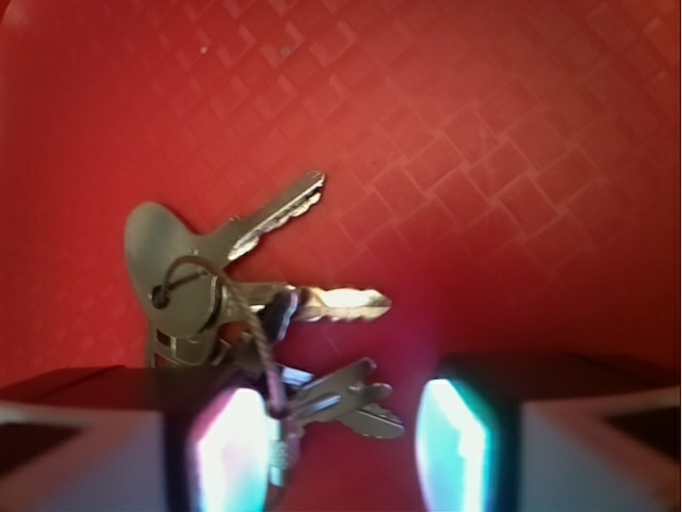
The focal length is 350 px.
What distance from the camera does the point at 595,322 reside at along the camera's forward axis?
6.7cm
